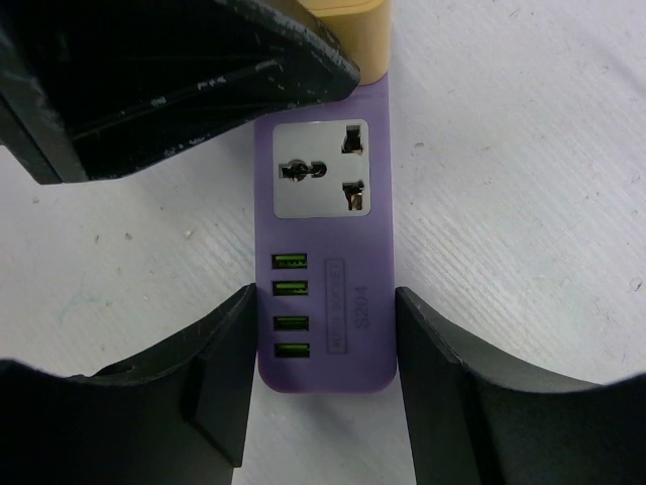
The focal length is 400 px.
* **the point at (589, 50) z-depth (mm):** 157
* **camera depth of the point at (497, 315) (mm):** 159
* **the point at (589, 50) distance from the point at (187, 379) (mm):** 186
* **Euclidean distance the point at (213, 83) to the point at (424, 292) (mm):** 112
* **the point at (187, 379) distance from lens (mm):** 74
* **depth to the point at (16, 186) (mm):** 185
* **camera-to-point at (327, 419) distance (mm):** 166
